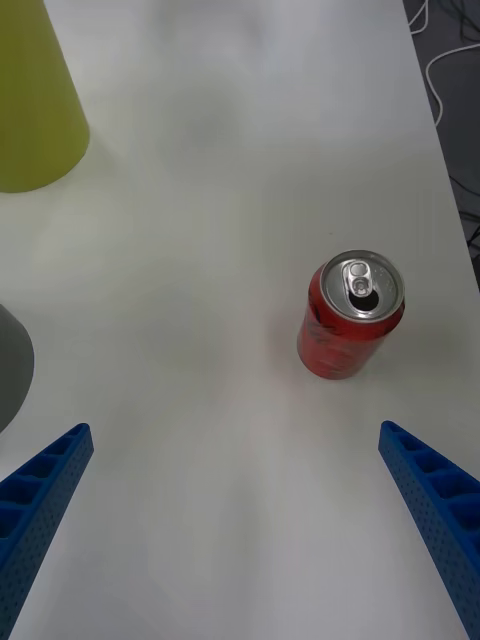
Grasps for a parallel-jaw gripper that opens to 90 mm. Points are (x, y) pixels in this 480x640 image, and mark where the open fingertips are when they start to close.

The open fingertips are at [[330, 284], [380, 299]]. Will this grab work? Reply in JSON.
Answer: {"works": false, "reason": "too_narrow"}

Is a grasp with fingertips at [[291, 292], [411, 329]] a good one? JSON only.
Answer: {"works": true}

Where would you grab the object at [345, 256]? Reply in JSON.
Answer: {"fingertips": [[294, 286], [409, 333]]}

